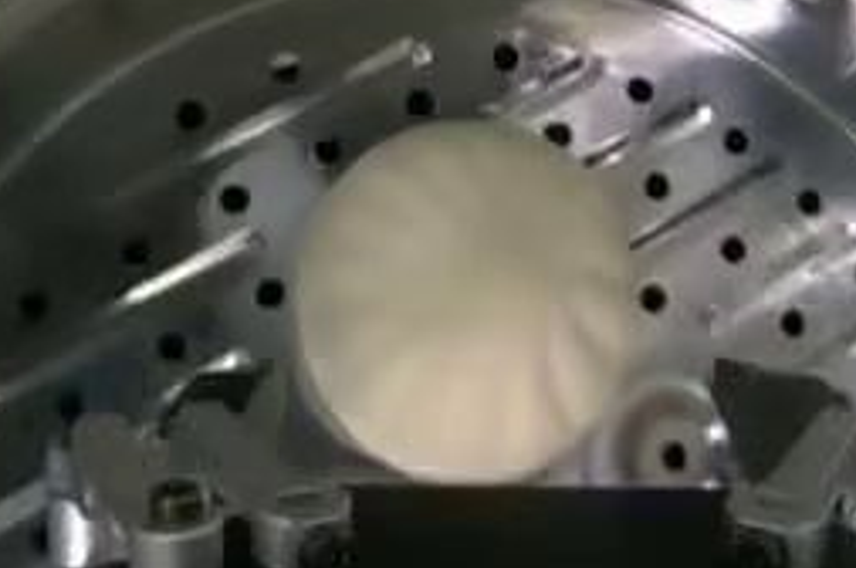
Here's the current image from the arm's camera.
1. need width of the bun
~72mm
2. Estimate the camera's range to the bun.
~216mm
